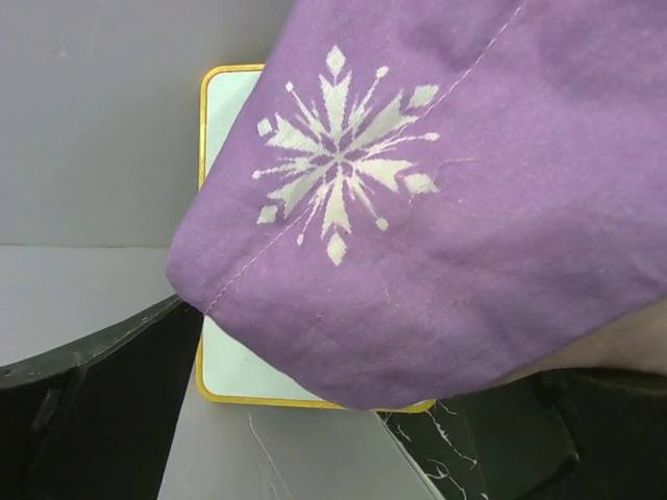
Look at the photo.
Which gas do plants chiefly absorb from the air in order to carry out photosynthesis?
Carbon dioxide
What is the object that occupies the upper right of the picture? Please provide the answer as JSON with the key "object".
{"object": "purple fabric item"}
I need to know if the surface at (x=218, y=428) is closer than 270 millimeters to the camera. (Y/N)
N.
Camera distance of the surface at (x=162, y=461)?
115 millimeters.
Along the viewing direction, how far away is the yellow-framed whiteboard located at (x=224, y=349)?
360 millimeters.
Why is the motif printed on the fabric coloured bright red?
The motif on the fabric is white or cream, not bright red.
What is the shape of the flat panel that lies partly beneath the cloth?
The panel is rectangular with rounded corners.
